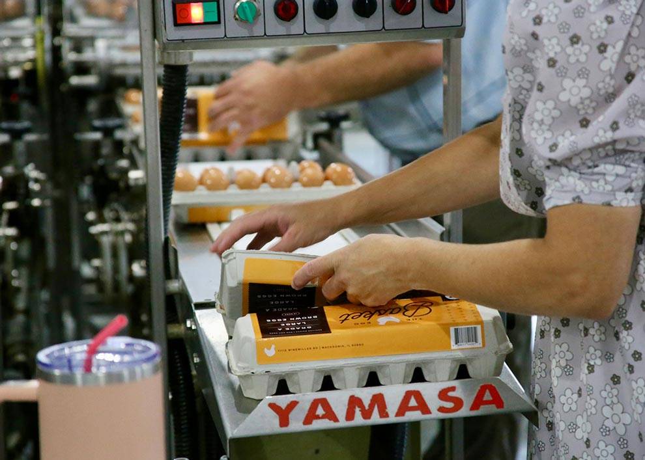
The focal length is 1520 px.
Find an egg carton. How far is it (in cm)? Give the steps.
Pixel: (361, 366)
Edges: (230, 366), (511, 349)
Size in pixels = sqrt((511 - 230)^2 + (366 - 349)^2) = 282 px
Real size: about 28.6 cm
Depth = focal length * real size / size in pixels = 1520 * 28.6 / 282 = 154.2 cm
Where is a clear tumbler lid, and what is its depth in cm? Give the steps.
Pixel: (103, 362)
Edges: (38, 366), (159, 358)
Size in pixels = sqrt((159 - 38)^2 + (366 - 358)^2) = 121 px
Real size: about 9.5 cm
Depth = focal length * real size / size in pixels = 1520 * 9.5 / 121 = 119.3 cm
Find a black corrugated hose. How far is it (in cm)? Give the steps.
Pixel: (172, 129)
Edges: (165, 235), (176, 66)
Size in pixels = sqrt((176 - 165)^2 + (235 - 66)^2) = 169 px
Real size: about 21.2 cm
Depth = focal length * real size / size in pixels = 1520 * 21.2 / 169 = 190.7 cm
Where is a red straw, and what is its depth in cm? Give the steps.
Pixel: (103, 338)
Edges: (83, 367), (123, 315)
Size in pixels = sqrt((123 - 83)^2 + (367 - 315)^2) = 66 px
Real size: about 5.1 cm
Depth = focal length * real size / size in pixels = 1520 * 5.1 / 66 = 117.5 cm
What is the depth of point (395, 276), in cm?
153.1
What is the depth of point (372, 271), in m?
1.55
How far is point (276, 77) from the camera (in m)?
2.53
